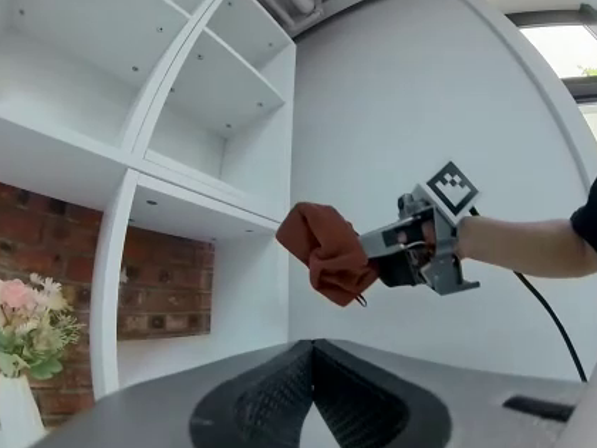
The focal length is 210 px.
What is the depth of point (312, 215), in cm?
24.4
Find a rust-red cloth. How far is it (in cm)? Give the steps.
Position in the image: (324, 251)
Opposite edges: (309, 269), (356, 233)
Size in pixels = √((356 - 309)² + (269 - 233)²) = 59 px
Real size ≈ 6.9 cm
Depth = focal length × real size / size in pixels = 210 × 6.9 / 59 = 24.6 cm
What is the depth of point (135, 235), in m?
0.435
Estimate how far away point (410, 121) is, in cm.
66.7
